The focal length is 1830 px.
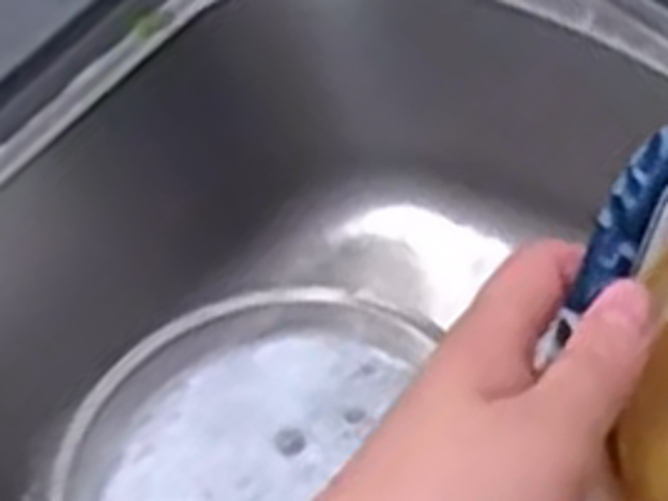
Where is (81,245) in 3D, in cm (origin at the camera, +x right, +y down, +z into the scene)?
(-11.8, -0.2, 89.7)

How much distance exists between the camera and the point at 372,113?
91.6 cm

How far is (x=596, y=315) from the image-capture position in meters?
0.466

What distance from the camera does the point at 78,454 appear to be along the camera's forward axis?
0.856 meters

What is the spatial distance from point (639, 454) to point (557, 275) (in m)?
0.052

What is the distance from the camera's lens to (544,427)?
431 mm

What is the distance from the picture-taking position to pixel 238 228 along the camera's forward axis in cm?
94.1

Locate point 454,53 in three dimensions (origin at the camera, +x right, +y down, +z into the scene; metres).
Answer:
(0.059, -0.095, 0.893)

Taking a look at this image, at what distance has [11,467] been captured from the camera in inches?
37.12

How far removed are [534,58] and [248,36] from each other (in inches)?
5.47

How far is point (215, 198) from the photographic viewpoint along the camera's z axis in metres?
0.922

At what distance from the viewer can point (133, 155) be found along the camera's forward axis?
2.897ft

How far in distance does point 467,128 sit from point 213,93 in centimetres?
12.9

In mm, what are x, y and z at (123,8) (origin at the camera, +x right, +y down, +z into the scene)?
(-93, -108, 852)

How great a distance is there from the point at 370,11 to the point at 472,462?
1.591 feet

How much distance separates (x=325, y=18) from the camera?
2.866ft
